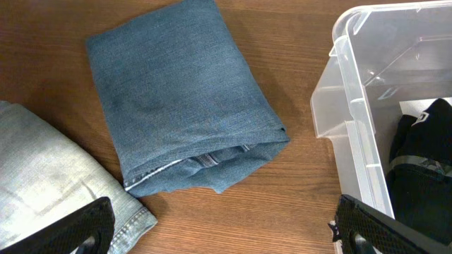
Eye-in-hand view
The along-axis distance from the fingertips to the blue jeans near <196, 128> works out to 15.7cm.
The black garment near <419, 184> sits 27.0cm from the gripper's fingertips.
The lateral shift required before the jaws line up with the blue jeans near <196, 128> is 3.3cm to the left.
